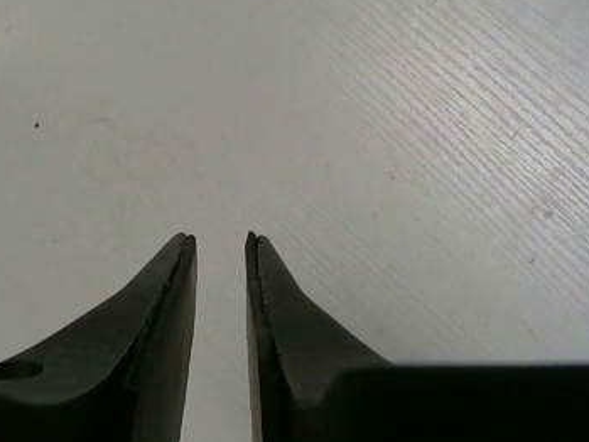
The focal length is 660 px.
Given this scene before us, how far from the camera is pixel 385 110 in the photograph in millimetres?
343

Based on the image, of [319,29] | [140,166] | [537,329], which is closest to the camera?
[537,329]

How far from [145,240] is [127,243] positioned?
0.041 feet

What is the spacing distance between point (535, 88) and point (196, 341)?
0.717 feet

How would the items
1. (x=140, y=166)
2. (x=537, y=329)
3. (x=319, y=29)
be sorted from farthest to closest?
(x=140, y=166) > (x=319, y=29) > (x=537, y=329)

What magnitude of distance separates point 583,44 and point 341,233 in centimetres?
14.8

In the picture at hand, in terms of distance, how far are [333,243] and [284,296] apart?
0.783ft

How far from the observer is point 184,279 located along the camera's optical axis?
0.415ft

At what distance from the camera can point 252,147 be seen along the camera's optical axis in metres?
0.36

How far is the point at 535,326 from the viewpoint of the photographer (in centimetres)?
31.9

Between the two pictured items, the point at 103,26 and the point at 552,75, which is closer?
the point at 552,75

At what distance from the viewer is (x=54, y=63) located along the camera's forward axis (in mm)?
402

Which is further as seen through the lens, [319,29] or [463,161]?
[319,29]

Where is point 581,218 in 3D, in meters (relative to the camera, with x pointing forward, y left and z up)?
(0.315, -0.132, 0.002)

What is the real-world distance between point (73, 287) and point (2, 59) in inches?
6.23

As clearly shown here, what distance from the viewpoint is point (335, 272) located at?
34.6 cm

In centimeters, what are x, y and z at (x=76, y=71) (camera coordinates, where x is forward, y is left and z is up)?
(39.7, 13.5, 9.3)

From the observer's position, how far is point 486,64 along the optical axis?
0.33 metres

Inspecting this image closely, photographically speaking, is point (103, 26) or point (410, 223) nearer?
point (410, 223)

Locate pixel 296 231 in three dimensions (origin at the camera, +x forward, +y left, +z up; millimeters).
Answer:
(353, 0, -5)

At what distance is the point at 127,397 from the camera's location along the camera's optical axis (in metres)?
0.07

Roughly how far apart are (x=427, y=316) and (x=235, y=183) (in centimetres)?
12.3

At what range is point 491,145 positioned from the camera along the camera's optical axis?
328mm
